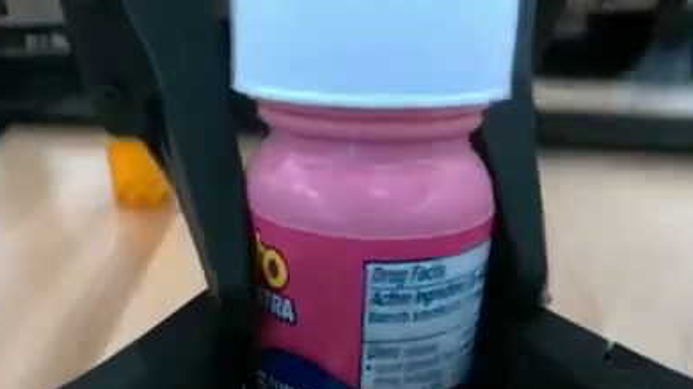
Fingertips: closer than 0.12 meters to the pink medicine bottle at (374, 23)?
Yes.
